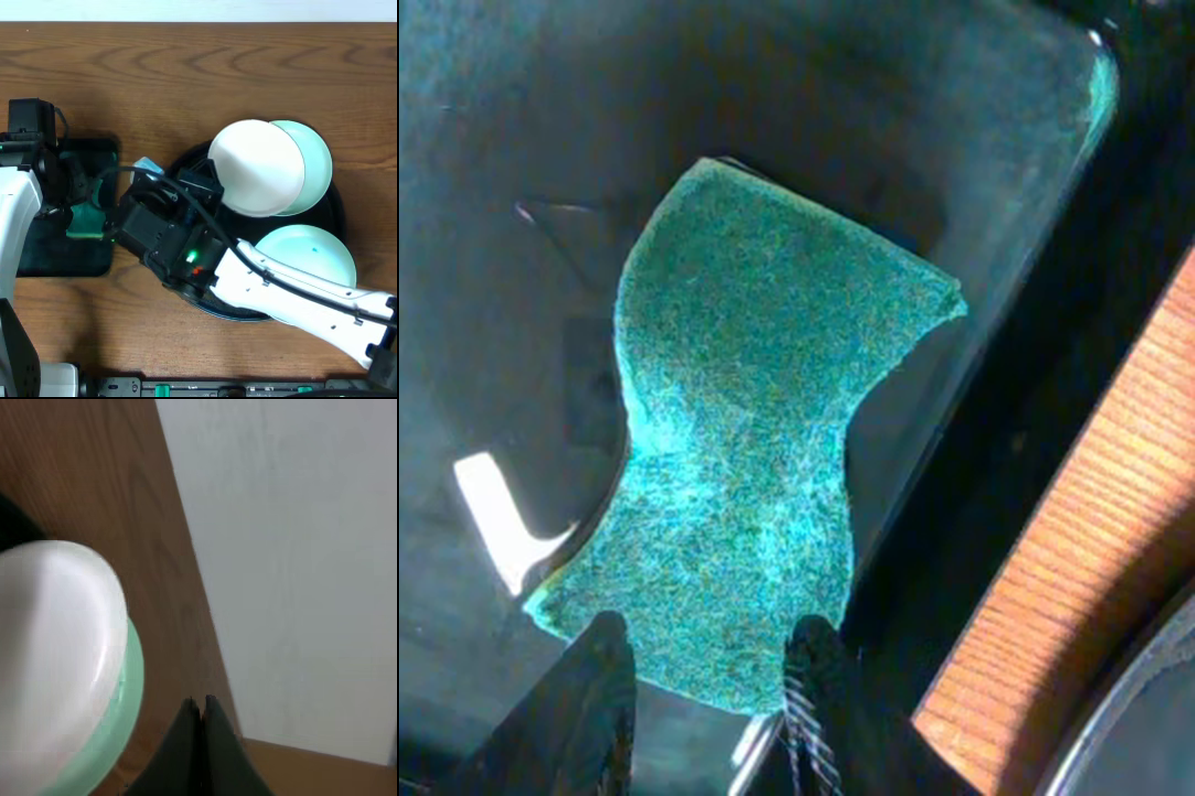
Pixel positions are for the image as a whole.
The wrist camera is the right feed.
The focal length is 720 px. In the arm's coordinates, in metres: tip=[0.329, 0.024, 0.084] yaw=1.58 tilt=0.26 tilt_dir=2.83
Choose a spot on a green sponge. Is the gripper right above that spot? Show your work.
Green sponge: at (738, 420)
Where the gripper would land: (679, 476)
Gap right in the picture ≈ 0.013 m
Gap up in the picture ≈ 0.014 m
Picture right, in the arm's axes = (cos(yaw), sin(yaw)) = (cos(1.58), sin(1.58)) = (-0.009, 1.000)
Picture up, in the arm's axes = (-sin(yaw), cos(yaw)) = (-1.000, -0.009)
Move = gap right × picture right + gap up × picture up = 0.013 × (-0.009, 1.000) + 0.014 × (-1.000, -0.009) = (-0.014, 0.013) m
New position = tip + move = (0.329, 0.024) + (-0.014, 0.013) = (0.315, 0.037) m
Distance to move = √((-0.014)² + 0.013²) = 0.019 m
Lined up (within 0.02 m)? 0.019 < 0.02, so yes
